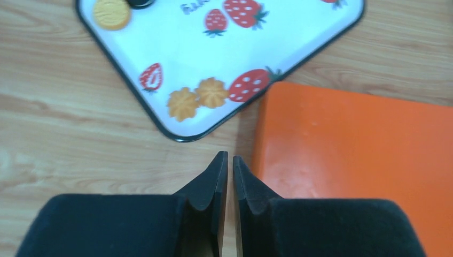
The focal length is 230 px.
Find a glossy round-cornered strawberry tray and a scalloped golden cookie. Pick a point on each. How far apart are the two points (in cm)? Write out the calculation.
Glossy round-cornered strawberry tray: pixel (198, 53), depth ≈ 32.2 cm
Scalloped golden cookie: pixel (183, 104), depth ≈ 30.9 cm
Gap across the image ≈ 7.6 cm
Depth gap = 32.2 - 30.9 = 1.3 cm
Straight-line distance = √(gap across the image² + depth gap²) = √(7.6² + 1.3²) = 7.7 cm
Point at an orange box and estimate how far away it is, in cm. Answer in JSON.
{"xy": [348, 144], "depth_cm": 25.3}
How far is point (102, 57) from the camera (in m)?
0.31
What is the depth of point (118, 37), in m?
0.31
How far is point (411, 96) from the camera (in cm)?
34.0
